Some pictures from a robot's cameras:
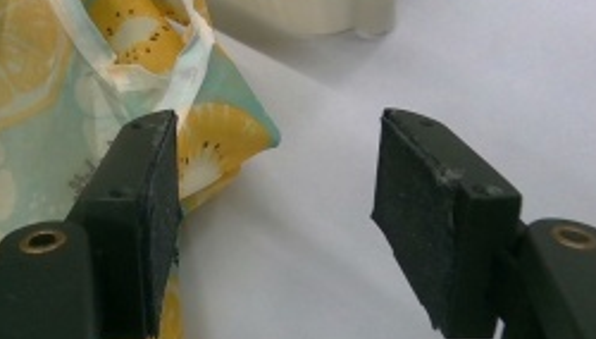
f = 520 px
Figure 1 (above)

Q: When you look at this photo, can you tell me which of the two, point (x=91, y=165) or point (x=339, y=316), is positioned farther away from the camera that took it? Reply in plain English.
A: Between point (x=91, y=165) and point (x=339, y=316), the more distant from the lens is point (x=339, y=316).
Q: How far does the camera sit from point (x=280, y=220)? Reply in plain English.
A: Point (x=280, y=220) lies at roughly 0.169 metres from the camera.
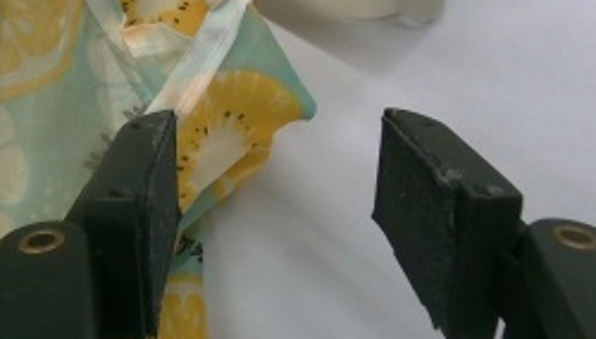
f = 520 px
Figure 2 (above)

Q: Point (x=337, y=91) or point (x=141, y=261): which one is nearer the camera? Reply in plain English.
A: Weighing point (x=337, y=91) against point (x=141, y=261) for camera distance, the nearer is point (x=141, y=261).
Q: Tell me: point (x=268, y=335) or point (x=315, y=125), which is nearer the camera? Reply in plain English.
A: Comparing point (x=268, y=335) with point (x=315, y=125), the nearer to the camera is point (x=268, y=335).
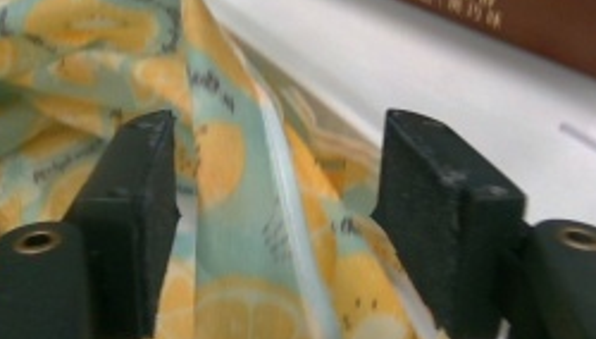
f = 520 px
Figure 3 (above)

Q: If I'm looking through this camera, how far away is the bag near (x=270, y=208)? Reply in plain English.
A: The z-distance from the camera to the bag near (x=270, y=208) is 0.119 metres.
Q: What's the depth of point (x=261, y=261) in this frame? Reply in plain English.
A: The scene depth at point (x=261, y=261) is 0.114 metres.
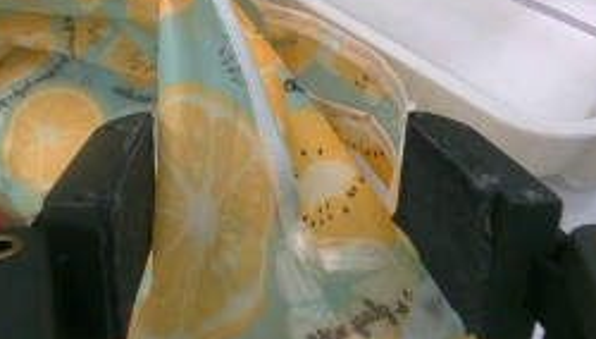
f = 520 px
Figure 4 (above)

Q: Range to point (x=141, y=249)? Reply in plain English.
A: Looking through the camera, point (x=141, y=249) is about 0.082 metres away.
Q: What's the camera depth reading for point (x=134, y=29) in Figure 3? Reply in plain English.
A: The camera sees point (x=134, y=29) in Figure 3 at a depth of 0.165 metres.
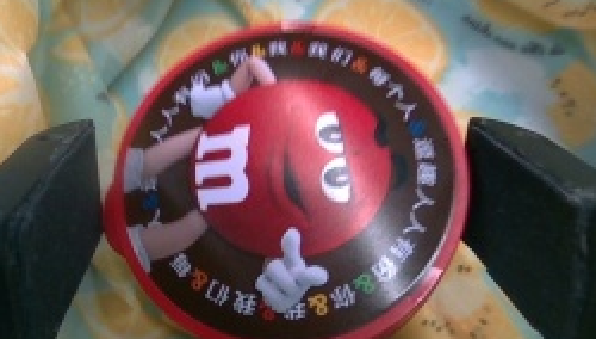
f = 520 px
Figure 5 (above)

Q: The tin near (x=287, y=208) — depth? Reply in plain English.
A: The distance from the camera to the tin near (x=287, y=208) comes out to 0.079 metres.
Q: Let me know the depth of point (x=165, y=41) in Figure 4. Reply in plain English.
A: Point (x=165, y=41) in Figure 4 lies at roughly 0.104 metres from the camera.
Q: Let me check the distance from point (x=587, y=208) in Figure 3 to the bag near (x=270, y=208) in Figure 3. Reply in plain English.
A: The bag near (x=270, y=208) in Figure 3 lies at a distance from point (x=587, y=208) in Figure 3 of about 0.135 metres.
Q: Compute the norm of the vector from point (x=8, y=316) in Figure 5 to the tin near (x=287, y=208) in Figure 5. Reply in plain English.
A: The 3D distance between point (x=8, y=316) in Figure 5 and the tin near (x=287, y=208) in Figure 5 comes to 0.041 metres.
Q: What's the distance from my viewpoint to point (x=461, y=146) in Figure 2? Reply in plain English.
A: The camera sees point (x=461, y=146) in Figure 2 at a depth of 0.090 metres.
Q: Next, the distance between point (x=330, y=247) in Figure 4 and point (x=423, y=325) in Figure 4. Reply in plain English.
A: distance from point (x=330, y=247) in Figure 4 to point (x=423, y=325) in Figure 4 is roughly 0.038 metres
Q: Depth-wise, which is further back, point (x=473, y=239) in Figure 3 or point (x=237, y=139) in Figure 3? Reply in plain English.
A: Out of point (x=473, y=239) in Figure 3 and point (x=237, y=139) in Figure 3, the one further from the camera is point (x=237, y=139) in Figure 3.
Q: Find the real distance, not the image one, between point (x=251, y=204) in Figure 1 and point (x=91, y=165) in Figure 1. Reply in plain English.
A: The real-world distance between point (x=251, y=204) in Figure 1 and point (x=91, y=165) in Figure 1 is approximately 0.058 metres.
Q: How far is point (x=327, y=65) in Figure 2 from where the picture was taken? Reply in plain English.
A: Judging by eye, point (x=327, y=65) in Figure 2 is 0.177 metres from the camera.
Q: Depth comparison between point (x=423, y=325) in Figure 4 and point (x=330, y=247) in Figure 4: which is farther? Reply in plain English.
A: Of point (x=423, y=325) in Figure 4 and point (x=330, y=247) in Figure 4, the camera is farther from point (x=330, y=247) in Figure 4.
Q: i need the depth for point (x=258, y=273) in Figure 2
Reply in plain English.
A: In camera coordinates, point (x=258, y=273) in Figure 2 has a depth of 0.149 metres.
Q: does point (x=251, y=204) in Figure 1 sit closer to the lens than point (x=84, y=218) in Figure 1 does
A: no
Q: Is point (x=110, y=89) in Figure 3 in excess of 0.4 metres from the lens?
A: no
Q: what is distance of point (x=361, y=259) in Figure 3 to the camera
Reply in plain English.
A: Point (x=361, y=259) in Figure 3 sits 0.158 metres from the camera.
